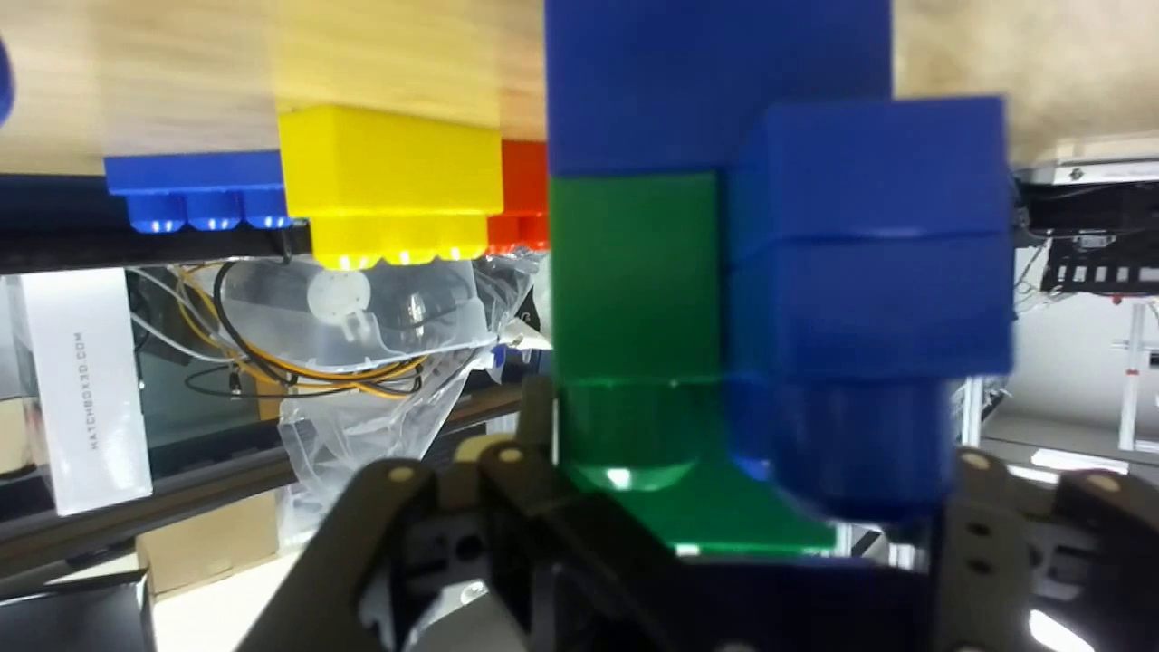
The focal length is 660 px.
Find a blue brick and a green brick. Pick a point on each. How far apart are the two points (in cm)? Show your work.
Blue brick: at (670, 69), depth ≈ 12.6 cm
Green brick: at (634, 223), depth ≈ 12.9 cm
Difference in the image plane ≈ 3.0 cm
Depth difference = 12.9 - 12.6 = 0.3 cm
Straight-line distance = √(difference in the image plane² + depth difference²) = √(3.0² + 0.3²) = 3.0 cm
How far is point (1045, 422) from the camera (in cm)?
413.0
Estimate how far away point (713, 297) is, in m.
0.129
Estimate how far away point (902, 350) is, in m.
0.093
